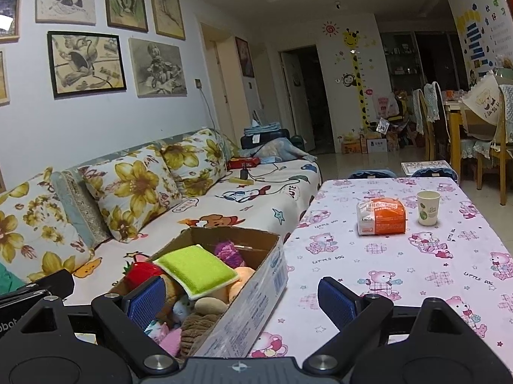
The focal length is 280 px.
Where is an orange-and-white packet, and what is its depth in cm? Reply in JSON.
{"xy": [378, 216], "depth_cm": 50.8}
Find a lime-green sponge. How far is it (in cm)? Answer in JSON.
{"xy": [193, 267], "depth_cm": 33.0}
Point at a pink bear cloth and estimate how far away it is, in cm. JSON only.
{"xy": [324, 241], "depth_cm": 53.7}
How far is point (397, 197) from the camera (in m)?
0.67
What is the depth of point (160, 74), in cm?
154.2
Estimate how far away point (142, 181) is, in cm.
104.7
